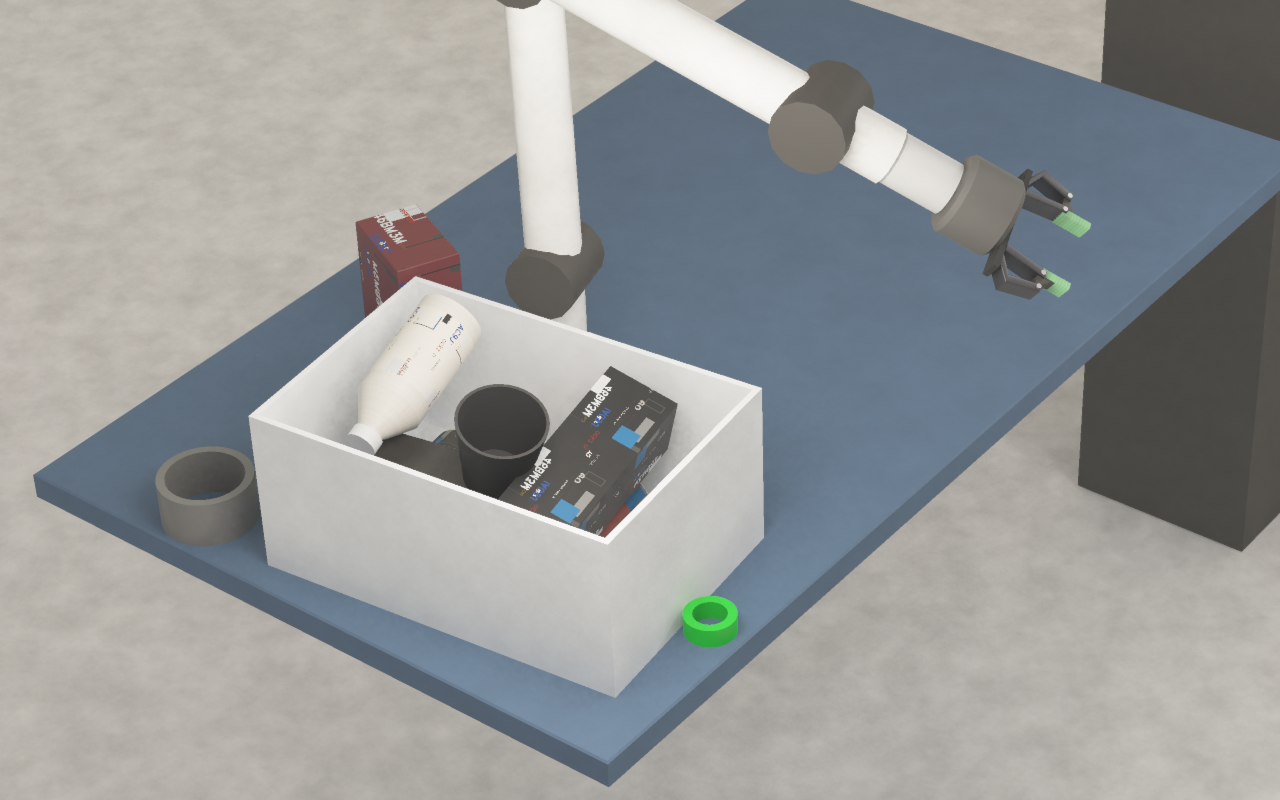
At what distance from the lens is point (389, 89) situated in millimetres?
5253

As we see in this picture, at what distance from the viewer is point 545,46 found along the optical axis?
2.85 meters

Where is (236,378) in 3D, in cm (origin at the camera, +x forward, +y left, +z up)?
(317.3, 40.5, 2.2)

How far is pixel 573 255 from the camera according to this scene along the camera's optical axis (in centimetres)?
298.9

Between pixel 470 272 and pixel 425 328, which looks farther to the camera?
pixel 470 272

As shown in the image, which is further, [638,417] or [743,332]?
[743,332]

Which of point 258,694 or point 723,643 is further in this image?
point 258,694

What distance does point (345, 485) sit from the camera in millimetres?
2804

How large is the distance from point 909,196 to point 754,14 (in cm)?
104.7

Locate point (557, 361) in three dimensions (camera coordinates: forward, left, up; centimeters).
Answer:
(295.0, 7.7, 3.6)

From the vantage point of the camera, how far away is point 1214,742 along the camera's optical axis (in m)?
3.87

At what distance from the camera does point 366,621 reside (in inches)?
112.33

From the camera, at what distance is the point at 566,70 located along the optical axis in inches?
113.55

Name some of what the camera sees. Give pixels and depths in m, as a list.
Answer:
- cup (499, 436): 2.826 m

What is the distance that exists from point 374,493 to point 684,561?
0.920ft

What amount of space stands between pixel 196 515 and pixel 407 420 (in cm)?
23.4

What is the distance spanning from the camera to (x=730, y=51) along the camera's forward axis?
107.91 inches

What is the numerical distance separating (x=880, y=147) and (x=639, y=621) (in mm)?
461
